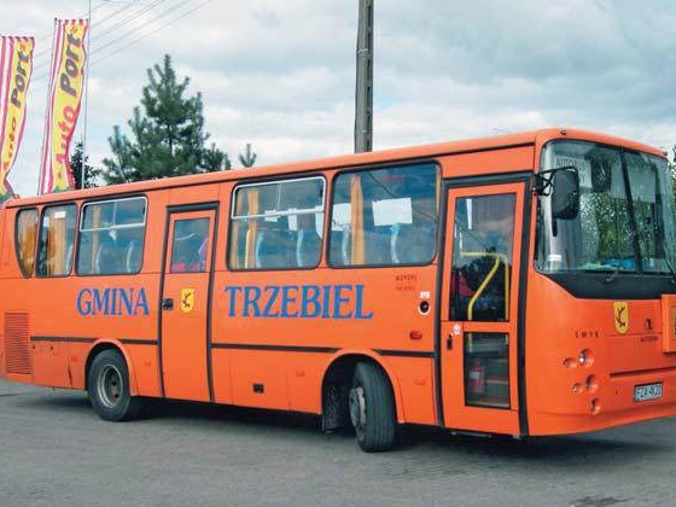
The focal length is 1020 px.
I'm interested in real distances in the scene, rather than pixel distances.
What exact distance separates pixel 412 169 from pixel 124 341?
16.5 ft

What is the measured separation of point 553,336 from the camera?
341 inches

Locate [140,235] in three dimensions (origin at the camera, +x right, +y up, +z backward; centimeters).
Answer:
(-254, 23, -1319)

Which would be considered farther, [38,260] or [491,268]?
[38,260]

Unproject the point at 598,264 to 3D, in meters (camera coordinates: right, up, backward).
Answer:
(2.31, -0.10, -9.02)

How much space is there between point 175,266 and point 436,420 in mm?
4475

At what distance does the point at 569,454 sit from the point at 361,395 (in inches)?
85.0

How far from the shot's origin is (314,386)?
10.7 meters

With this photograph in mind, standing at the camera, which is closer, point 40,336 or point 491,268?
point 491,268

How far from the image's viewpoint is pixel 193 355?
39.8ft

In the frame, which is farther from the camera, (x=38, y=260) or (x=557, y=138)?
(x=38, y=260)

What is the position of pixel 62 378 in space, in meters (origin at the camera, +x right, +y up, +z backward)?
(-3.82, -1.73, -14.20)

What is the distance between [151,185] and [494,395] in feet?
19.7

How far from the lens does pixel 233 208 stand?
11992 millimetres

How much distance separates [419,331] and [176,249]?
415 cm

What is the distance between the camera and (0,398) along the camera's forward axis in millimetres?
16615

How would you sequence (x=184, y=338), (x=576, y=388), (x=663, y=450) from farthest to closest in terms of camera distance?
(x=184, y=338) > (x=663, y=450) > (x=576, y=388)

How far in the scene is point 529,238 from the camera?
8894 millimetres

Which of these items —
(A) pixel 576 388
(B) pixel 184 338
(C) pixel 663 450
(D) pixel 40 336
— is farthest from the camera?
(D) pixel 40 336

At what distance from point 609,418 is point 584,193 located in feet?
6.59

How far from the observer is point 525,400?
8816mm

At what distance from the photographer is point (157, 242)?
12902mm

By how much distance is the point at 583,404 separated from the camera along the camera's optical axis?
28.5ft
